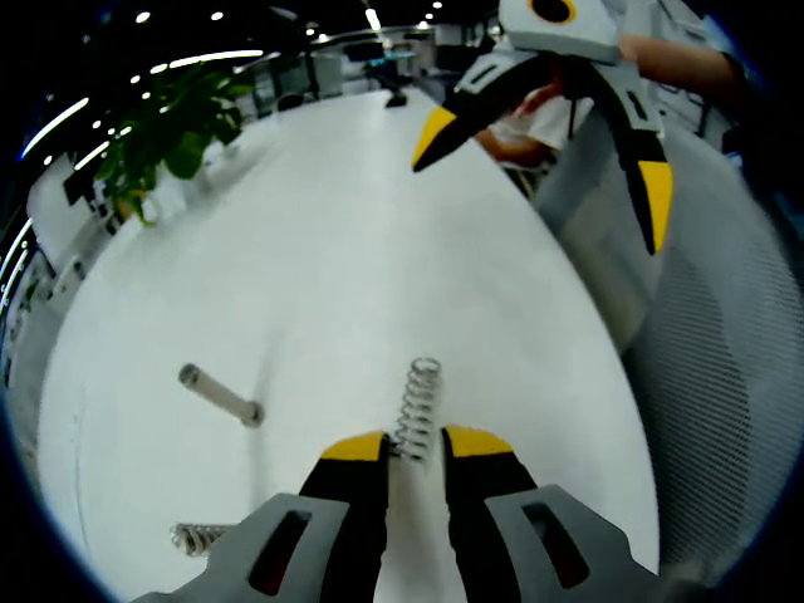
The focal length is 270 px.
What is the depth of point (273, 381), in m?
0.144
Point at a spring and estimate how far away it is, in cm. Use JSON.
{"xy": [411, 439], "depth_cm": 11.9}
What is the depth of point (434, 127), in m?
0.146
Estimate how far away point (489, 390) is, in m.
0.132
